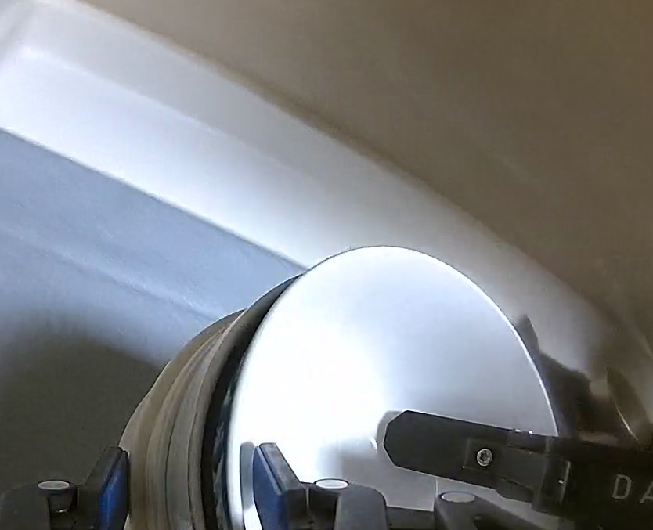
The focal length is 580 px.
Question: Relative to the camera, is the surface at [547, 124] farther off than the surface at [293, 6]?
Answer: yes

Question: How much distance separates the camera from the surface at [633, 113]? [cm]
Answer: 59.0 cm

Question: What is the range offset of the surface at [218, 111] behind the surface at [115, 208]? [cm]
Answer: 15.5 cm

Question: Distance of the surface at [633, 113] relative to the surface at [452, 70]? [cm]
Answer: 23.5 cm

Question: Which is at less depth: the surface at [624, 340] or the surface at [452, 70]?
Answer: the surface at [452, 70]

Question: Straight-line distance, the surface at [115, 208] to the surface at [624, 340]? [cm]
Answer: 81.4 cm

